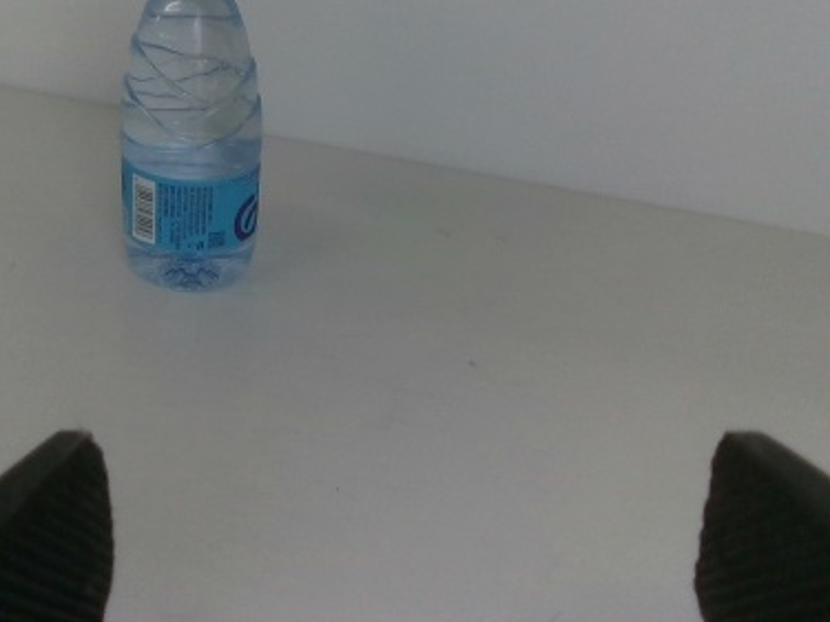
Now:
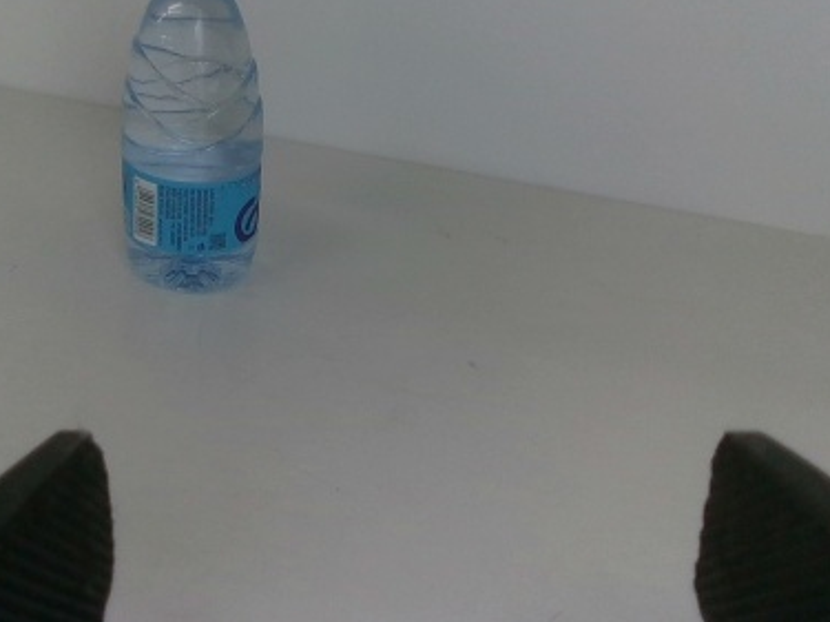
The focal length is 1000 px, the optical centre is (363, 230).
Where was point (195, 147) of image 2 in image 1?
[194, 145]
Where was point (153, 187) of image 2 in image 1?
[152, 184]
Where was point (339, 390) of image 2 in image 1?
[339, 389]
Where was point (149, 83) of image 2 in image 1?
[148, 80]
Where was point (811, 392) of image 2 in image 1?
[811, 391]
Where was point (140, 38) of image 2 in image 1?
[139, 36]
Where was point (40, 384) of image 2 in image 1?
[39, 383]
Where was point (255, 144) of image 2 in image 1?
[254, 143]
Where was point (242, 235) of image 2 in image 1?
[241, 234]
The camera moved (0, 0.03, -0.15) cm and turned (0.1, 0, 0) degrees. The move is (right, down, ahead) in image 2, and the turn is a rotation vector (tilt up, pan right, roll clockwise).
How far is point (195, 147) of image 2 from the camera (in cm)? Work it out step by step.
Same point in image 1: (194, 145)
Lens distortion: small
Without the rotation = (194, 145) rotated by (-0.1, 0, 0) degrees = (194, 147)
Disparity in x = 194 − 195 = -1 px, too small to triangulate
Depth by eye ≈ 44.4 cm
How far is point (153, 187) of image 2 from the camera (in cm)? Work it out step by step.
Same point in image 1: (152, 184)
Lens distortion: small
Without the rotation = (152, 184) rotated by (-0.1, 0, 0) degrees = (152, 186)
Disparity in x = 152 − 153 = -1 px, too small to triangulate
Depth by eye ≈ 45.3 cm
